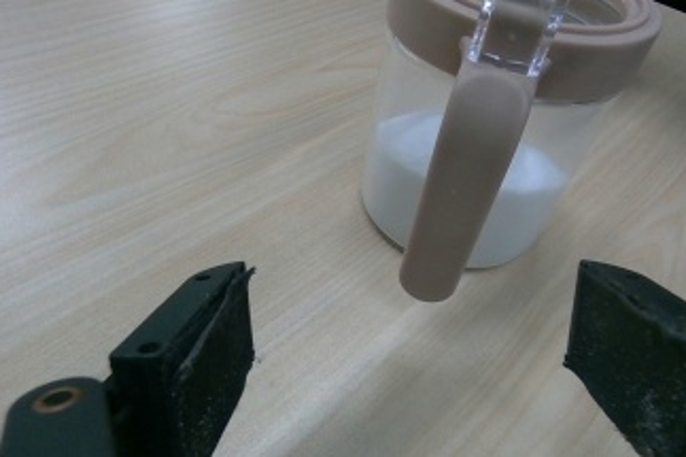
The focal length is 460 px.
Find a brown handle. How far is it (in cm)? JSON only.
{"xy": [487, 111], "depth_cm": 10.2}
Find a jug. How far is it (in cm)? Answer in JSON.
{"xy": [470, 168], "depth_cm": 10.9}
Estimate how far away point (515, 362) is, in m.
0.159
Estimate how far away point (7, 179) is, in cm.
18.0
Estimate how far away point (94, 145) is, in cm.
20.0
